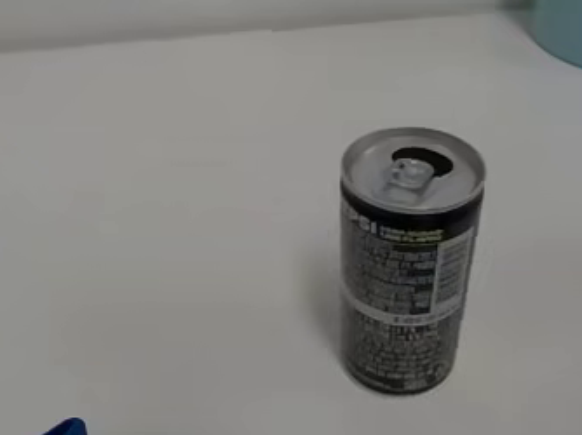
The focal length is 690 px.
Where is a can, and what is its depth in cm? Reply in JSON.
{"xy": [408, 220], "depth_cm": 22.7}
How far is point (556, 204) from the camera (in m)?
0.389
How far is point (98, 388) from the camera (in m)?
0.284
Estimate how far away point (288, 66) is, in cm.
53.2
